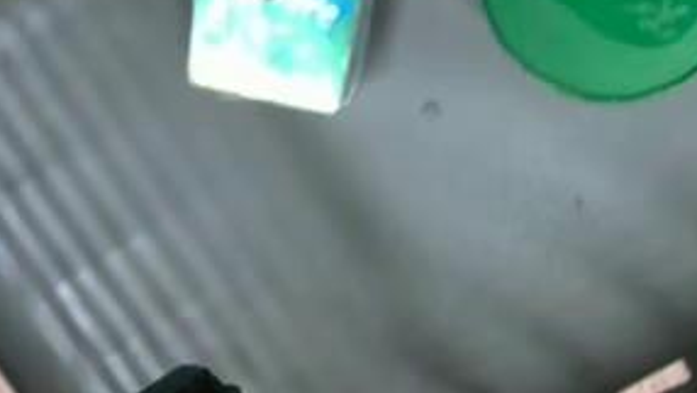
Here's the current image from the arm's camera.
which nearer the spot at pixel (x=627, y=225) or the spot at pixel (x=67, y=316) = spot at pixel (x=627, y=225)
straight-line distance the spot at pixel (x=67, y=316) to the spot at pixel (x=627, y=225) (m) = 0.21
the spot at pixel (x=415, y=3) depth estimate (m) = 0.27
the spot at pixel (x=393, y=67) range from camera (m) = 0.27
